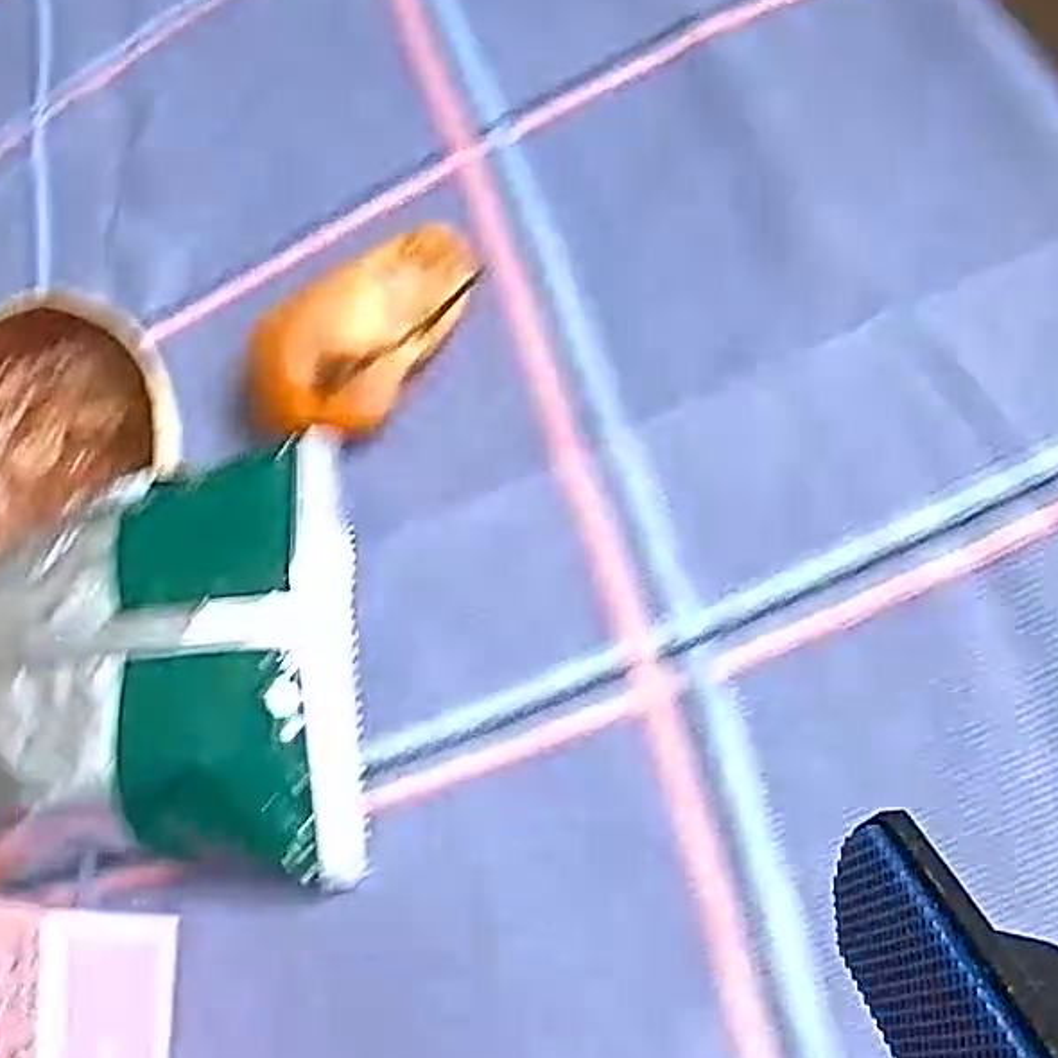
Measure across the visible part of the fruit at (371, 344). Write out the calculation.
Real span ≈ 3.8 cm
Endpoints: (298, 288), (413, 377)
Apparent span = √((413 − 298)² + (377 − 288)²) = 145 px
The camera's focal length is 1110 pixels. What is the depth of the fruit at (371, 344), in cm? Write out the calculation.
Depth = focal length × real span ÷ apparent span = 1110 × 3.8 ÷ 145 = 29.1 cm
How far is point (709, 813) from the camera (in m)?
0.214
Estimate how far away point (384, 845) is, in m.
0.248
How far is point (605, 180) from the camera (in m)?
0.277
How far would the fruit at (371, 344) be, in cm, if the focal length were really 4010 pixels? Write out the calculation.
Depth = focal length × real span ÷ apparent span = 4010 × 3.8 ÷ 145 = 105.1 cm
